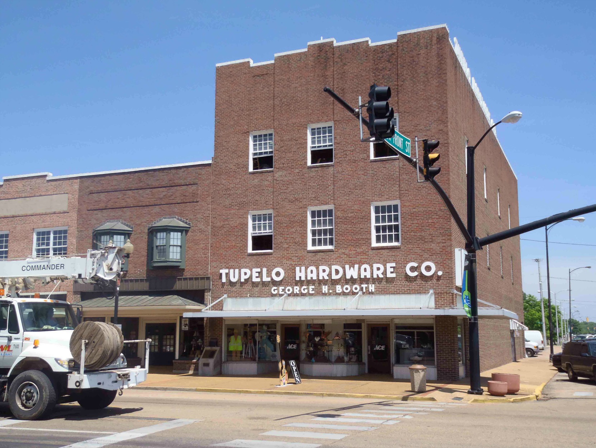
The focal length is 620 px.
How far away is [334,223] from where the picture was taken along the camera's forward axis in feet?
81.8

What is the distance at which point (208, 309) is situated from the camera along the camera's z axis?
85.2ft

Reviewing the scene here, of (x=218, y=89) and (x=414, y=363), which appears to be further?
(x=218, y=89)

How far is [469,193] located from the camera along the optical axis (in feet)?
62.8

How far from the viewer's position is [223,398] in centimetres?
1841

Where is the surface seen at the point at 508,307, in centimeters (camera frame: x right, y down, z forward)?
(1215, 481, 3584)

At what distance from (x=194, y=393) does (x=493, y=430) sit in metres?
11.2

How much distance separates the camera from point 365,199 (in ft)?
80.4

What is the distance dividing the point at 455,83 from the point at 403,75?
260 cm

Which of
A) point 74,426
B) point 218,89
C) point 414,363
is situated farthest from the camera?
point 218,89

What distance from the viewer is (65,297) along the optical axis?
29016 millimetres

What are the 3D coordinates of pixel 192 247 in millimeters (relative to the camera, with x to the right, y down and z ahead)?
(-4603, 1019, 27141)

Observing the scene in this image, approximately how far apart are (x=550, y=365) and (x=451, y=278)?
16.6 m

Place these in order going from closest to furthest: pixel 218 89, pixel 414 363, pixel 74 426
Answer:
pixel 74 426, pixel 414 363, pixel 218 89

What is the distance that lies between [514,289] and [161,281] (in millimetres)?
22894

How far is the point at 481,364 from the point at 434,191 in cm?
870

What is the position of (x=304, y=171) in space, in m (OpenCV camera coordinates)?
(0.26, -2.18, 25.64)

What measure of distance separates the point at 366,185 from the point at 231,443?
15.8 m

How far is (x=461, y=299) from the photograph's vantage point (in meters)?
22.0

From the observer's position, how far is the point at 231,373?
84.7 ft

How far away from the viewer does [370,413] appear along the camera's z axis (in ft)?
47.8

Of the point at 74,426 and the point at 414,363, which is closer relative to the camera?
the point at 74,426

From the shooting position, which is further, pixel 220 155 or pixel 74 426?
pixel 220 155
